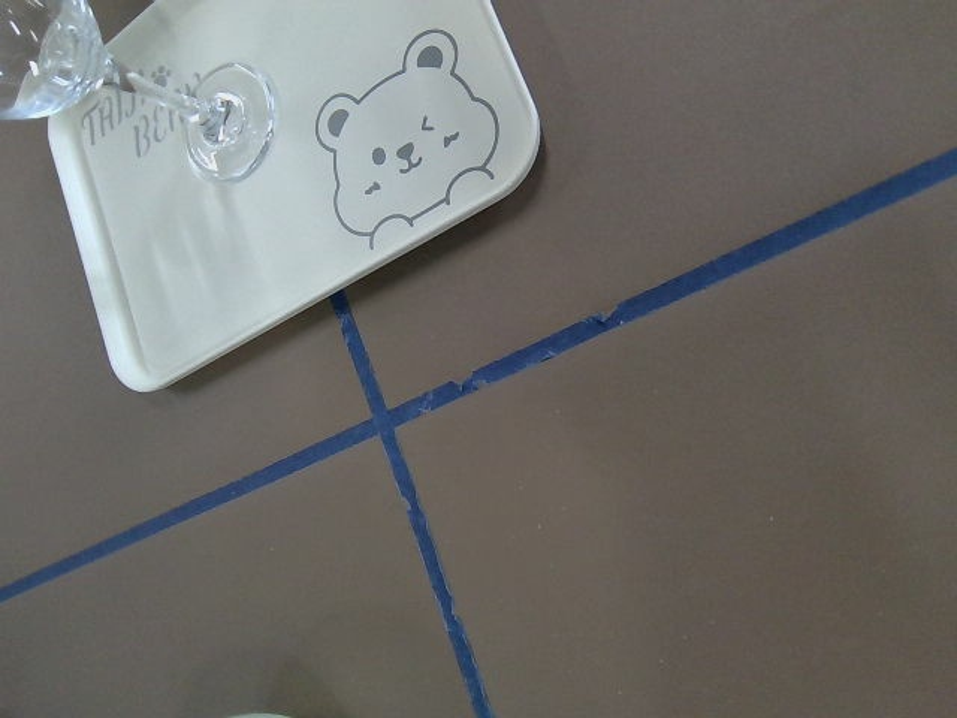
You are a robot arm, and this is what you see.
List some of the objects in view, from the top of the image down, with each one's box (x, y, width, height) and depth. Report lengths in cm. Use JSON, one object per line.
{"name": "clear wine glass", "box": [0, 0, 275, 181], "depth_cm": 29.6}
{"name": "white tray", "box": [49, 0, 491, 390], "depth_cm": 36.5}

